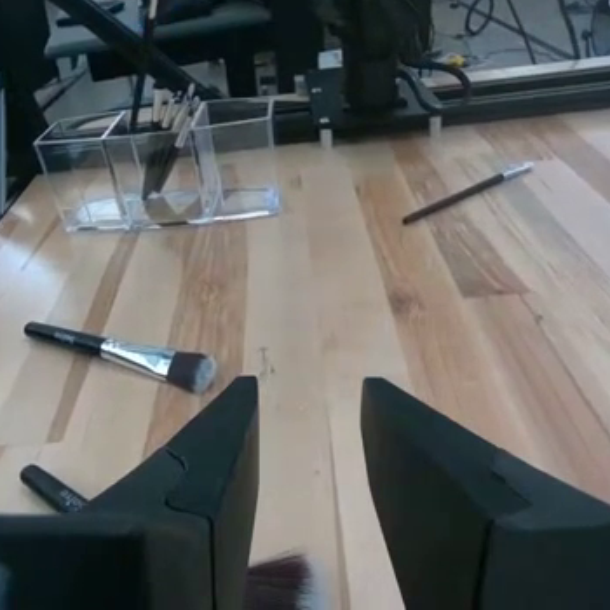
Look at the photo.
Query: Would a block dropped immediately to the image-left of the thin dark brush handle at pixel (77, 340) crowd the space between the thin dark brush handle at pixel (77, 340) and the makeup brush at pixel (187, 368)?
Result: no
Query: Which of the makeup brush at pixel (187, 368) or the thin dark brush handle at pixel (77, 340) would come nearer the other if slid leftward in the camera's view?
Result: the makeup brush
